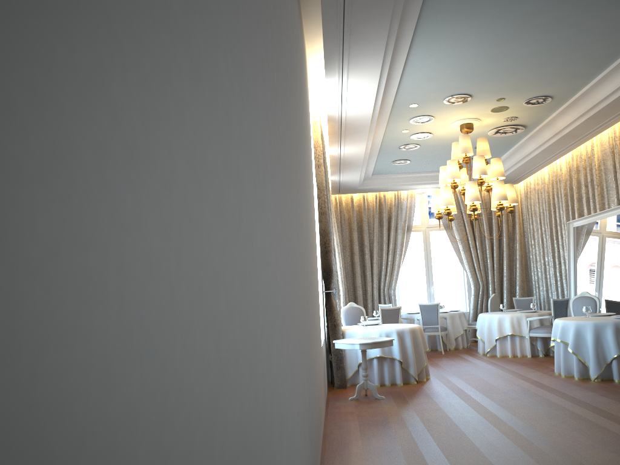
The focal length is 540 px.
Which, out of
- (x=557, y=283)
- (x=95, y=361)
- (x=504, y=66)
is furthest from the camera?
(x=557, y=283)

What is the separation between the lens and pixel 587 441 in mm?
4689

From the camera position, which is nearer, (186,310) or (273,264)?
(186,310)

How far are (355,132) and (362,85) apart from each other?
81.2 inches

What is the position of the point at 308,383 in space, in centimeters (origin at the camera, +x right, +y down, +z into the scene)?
(-1, 98, 347)

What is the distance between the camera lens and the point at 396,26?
18.3 feet

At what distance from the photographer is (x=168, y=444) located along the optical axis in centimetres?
65

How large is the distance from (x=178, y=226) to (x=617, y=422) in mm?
5868

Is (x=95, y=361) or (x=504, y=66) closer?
(x=95, y=361)

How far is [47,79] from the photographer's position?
1.36ft

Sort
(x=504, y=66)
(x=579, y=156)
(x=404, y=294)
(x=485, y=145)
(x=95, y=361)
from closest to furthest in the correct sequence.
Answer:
(x=95, y=361) → (x=504, y=66) → (x=485, y=145) → (x=579, y=156) → (x=404, y=294)

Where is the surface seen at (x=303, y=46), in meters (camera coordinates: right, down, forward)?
(-0.07, -1.95, 5.66)

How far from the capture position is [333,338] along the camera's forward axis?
8146mm

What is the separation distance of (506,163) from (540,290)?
330cm

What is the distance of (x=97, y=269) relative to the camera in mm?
484

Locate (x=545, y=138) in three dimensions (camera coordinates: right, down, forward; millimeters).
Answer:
(4522, -1810, 10322)

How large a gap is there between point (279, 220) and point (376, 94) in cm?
564

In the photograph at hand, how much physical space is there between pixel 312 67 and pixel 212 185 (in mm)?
6925

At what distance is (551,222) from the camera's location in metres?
12.6

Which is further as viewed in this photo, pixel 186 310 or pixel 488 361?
pixel 488 361

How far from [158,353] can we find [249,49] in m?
1.13

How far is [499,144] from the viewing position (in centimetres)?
1116

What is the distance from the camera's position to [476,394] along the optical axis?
23.0 ft
